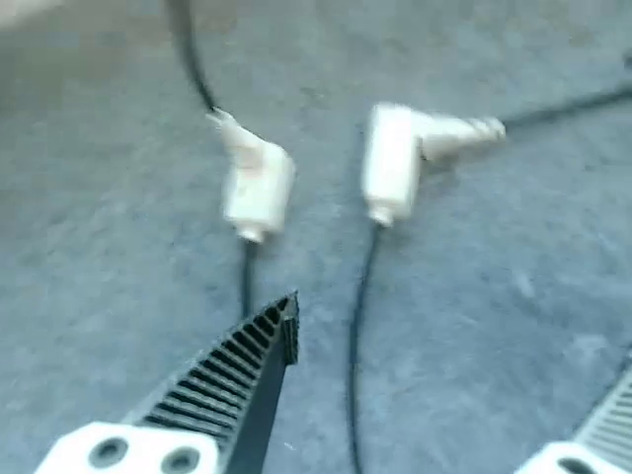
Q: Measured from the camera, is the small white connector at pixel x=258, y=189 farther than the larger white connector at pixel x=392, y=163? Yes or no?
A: yes
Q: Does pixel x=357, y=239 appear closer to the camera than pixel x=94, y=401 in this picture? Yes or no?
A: yes
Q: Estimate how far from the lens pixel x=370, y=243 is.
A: about 0.233 m
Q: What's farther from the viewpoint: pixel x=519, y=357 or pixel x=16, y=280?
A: pixel x=16, y=280
